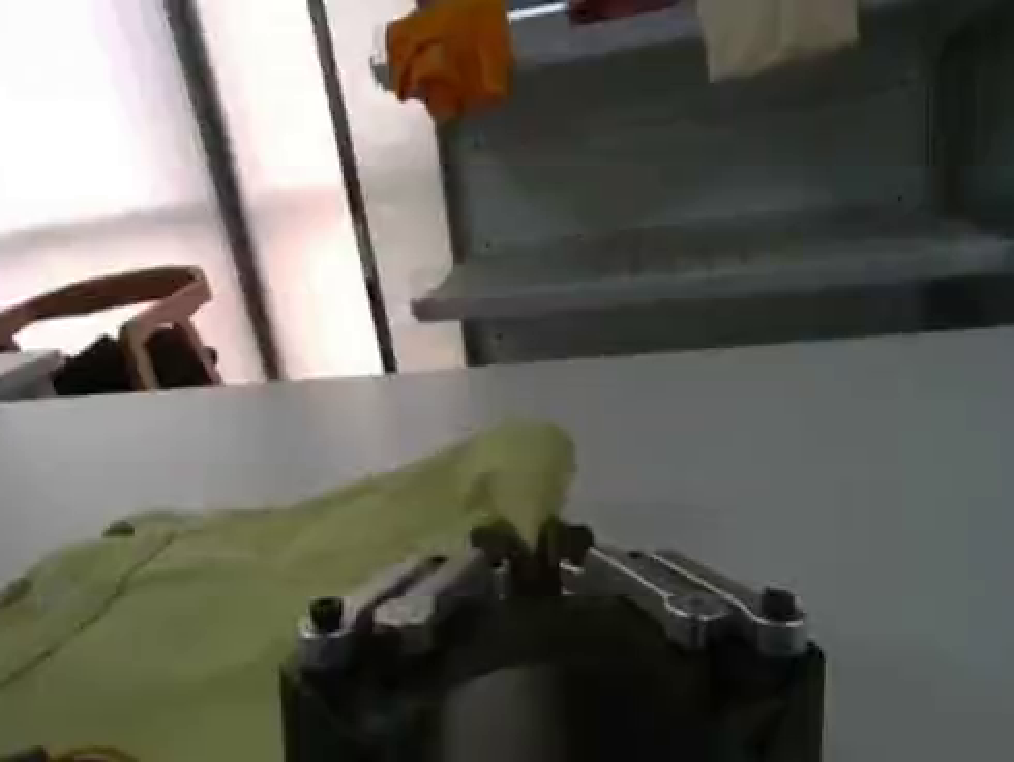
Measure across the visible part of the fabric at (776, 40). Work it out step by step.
True size ≈ 19.1 cm
Edge pixels: (704, 40), (855, 40)
Size in the image = 855 - 704 = 151 px
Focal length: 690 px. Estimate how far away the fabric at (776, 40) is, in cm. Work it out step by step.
Distance = focal length * true size / size in the image = 690 * 19.1 / 151 = 87.3 cm
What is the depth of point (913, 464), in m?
0.335
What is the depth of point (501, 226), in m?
1.426
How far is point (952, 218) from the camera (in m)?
1.116
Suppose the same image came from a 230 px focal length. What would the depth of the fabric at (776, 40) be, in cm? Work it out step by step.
Distance = focal length * true size / size in the image = 230 * 19.1 / 151 = 29.1 cm
